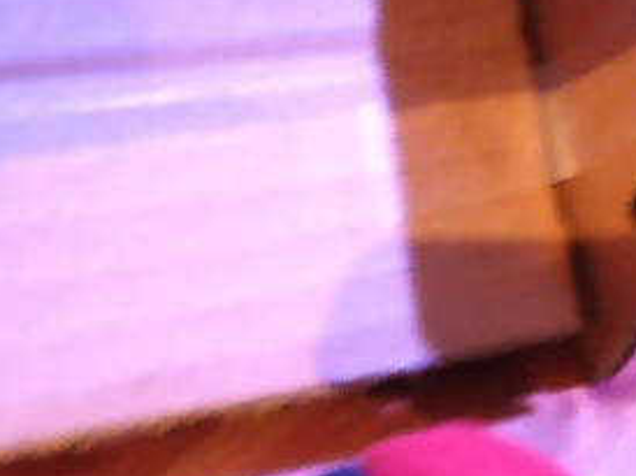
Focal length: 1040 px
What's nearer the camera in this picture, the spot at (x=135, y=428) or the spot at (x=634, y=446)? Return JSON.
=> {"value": "spot at (x=135, y=428)"}
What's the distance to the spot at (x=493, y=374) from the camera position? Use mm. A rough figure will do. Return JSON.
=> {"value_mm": 176}
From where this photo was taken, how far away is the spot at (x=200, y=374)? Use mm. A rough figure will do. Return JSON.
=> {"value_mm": 151}
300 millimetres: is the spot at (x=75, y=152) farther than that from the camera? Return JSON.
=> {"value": false}
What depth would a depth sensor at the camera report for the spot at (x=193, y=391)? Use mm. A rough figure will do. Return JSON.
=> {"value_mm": 151}
